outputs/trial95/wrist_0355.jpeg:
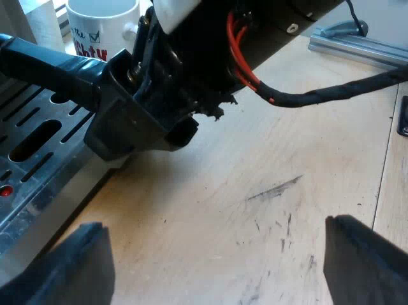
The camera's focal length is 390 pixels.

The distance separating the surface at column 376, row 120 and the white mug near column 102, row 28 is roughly 33.4 centimetres.
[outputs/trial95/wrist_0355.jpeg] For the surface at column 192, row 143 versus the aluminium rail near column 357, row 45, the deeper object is the aluminium rail near column 357, row 45.
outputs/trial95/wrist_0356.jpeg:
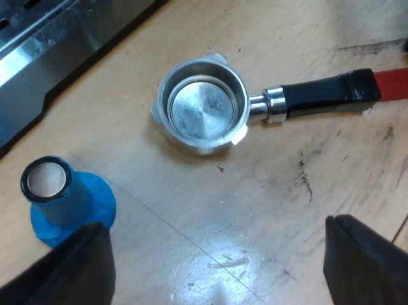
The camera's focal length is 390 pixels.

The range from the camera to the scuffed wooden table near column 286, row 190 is 27.4 centimetres.
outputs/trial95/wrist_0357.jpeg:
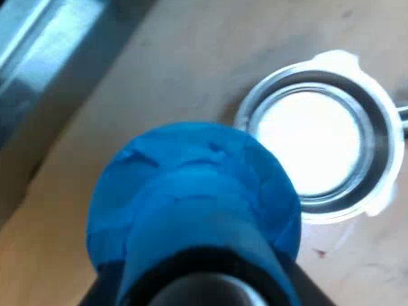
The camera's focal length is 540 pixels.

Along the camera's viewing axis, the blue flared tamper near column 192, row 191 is 10.5 centimetres out.
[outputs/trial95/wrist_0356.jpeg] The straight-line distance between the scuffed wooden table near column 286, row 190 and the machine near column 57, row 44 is 17.8 centimetres.
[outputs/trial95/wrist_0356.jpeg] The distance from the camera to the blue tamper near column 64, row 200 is 18.9 centimetres.
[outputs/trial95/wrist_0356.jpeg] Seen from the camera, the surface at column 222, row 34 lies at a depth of 31.8 centimetres.
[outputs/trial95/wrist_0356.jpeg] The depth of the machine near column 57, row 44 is 23.9 centimetres.
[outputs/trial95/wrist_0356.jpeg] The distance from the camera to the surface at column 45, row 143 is 26.7 centimetres.
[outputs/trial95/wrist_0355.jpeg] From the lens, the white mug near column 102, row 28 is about 42.1 centimetres away.
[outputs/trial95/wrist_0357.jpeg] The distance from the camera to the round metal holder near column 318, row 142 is 21.9 centimetres.
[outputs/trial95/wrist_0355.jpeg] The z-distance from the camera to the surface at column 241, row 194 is 38.1 centimetres.
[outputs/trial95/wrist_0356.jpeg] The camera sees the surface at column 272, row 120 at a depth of 28.2 centimetres.
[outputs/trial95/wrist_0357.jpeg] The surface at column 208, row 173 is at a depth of 11.3 centimetres.
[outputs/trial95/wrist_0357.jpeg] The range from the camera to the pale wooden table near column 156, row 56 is 24.2 centimetres.
